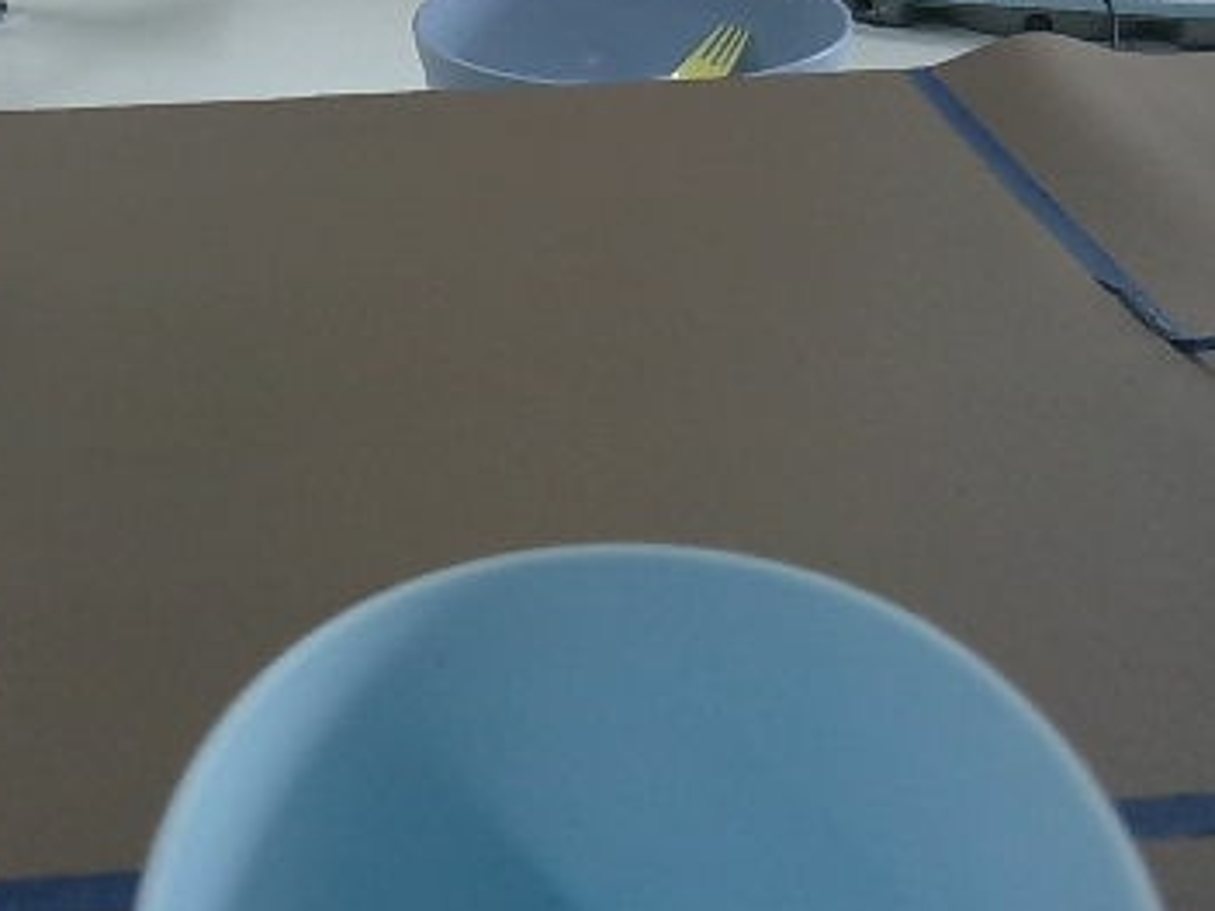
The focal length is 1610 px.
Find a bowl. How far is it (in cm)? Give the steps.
Location: (617, 15)
Edge pixels: (417, 31), (845, 8)
Span in the image = sqrt((845 - 417)**2 + (31 - 8)**2) = 429 px
Physical span ~ 19.4 cm
Distance from the camera = focal length * physical span / span in the image = 1610 * 19.4 / 429 = 72.8 cm
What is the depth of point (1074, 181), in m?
0.533
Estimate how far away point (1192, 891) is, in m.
0.271
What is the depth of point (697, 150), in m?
0.566
